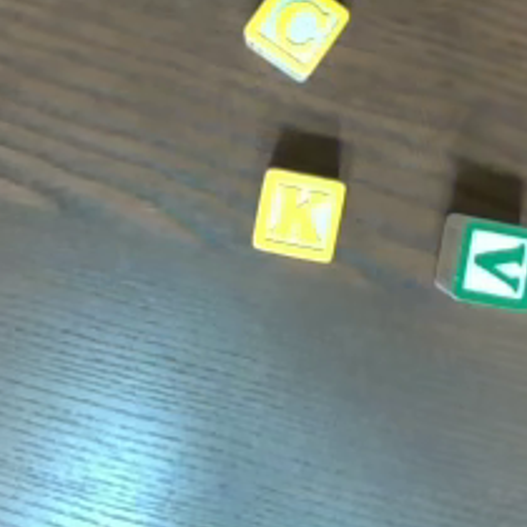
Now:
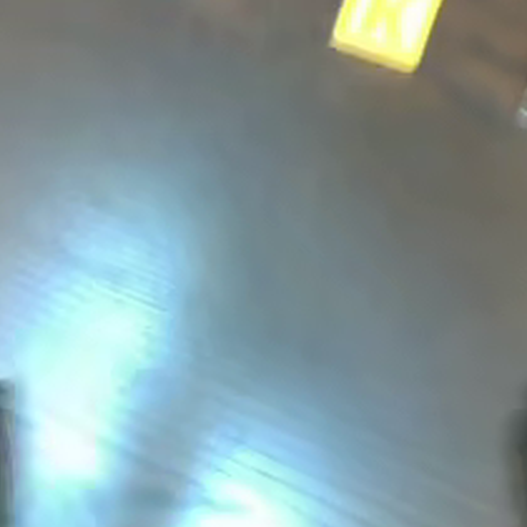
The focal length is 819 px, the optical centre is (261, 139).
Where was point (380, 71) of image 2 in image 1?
[301, 264]
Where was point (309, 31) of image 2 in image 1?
[233, 235]
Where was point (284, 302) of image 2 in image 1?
[245, 492]
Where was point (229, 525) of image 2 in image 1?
out of view
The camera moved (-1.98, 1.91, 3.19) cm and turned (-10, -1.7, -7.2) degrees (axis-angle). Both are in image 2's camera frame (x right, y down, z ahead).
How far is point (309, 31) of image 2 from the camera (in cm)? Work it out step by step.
In image 1: (233, 235)
Lens distortion: small
Corrected for the turn = (233, 235) rotated by (10, 1.7, 7.2) degrees = (255, 89)
Disparity in y = 89 - 31 = 58 px
Pixels from centre = 89 - 139 = -50 px
Depth = (focal length * move down - pixels from centre * move ahead) / disparity = (819 * 1.91 - (-50) * 3.19) / 58 = (1564.29 - (-159.5)) / 58 = 1723.79 / 58 = 29.7 cm
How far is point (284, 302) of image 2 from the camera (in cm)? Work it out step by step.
In image 1: (245, 492)
Lens distortion: small
Corrected for the turn = (245, 492) rotated by (10, 1.7, 7.2) degrees = (237, 330)
Disparity in x = 237 - 284 = -47 px
Pixels from centre = 237 - 261 = -24 px
Depth = (focal length * move right - pixels from centre * move ahead) / disparity = (819 * (-1.98) - (-24) * 3.19) / (-47) = (-1621.62 - (-76.56)) / (-47) = -1545.06 / (-47) = 32.9 cm
